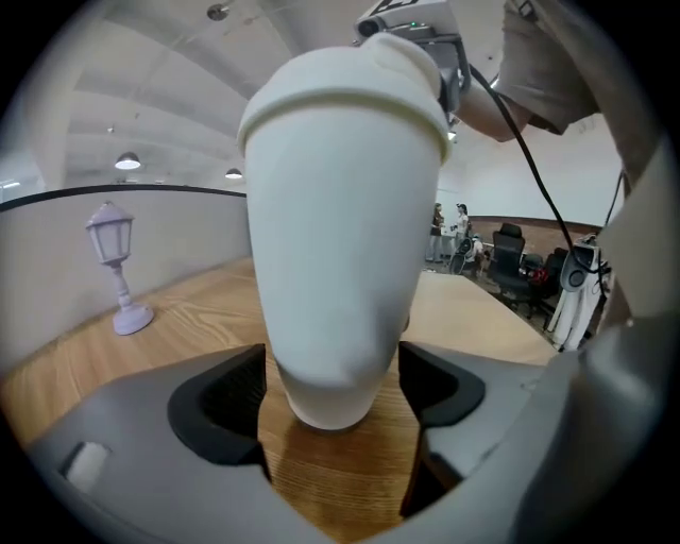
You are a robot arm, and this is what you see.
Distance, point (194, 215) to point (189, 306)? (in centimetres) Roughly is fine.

Estimated: 31 cm.

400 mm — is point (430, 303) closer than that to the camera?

yep

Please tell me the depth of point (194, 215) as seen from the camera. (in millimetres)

I'd estimate 373 mm.

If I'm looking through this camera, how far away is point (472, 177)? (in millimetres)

3384 mm from the camera.

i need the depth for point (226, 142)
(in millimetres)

The camera is 3632 mm from point (226, 142).

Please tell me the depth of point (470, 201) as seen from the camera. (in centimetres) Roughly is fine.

Its depth is about 353 cm.

